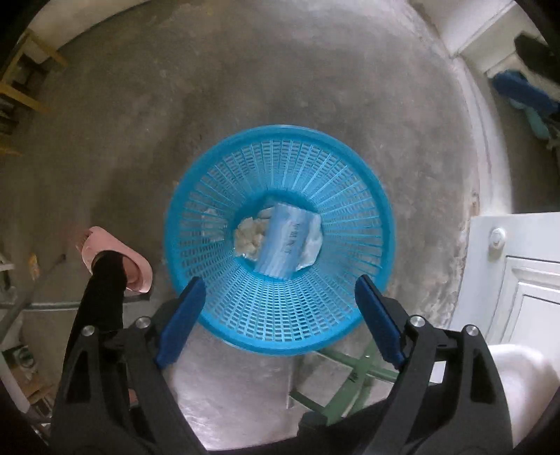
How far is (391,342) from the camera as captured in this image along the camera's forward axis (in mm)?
70

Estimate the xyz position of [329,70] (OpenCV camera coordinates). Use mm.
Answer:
(124, -405, 449)

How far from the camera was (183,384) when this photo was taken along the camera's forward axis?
1.366 ft

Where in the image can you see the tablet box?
(285, 242)

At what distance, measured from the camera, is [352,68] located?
45.2cm

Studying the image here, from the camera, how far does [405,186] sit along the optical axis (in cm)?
44.8

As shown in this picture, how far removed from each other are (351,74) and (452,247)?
1.767ft

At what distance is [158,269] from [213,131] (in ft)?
1.11

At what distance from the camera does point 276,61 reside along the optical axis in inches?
17.52

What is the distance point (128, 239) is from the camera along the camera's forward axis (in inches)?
16.67

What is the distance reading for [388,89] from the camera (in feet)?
1.49

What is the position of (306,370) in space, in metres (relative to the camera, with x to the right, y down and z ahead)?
(0.057, 0.349, 0.429)

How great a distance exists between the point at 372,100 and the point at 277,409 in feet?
2.79

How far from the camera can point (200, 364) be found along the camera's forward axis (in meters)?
0.42

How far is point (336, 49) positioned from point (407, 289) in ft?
2.22
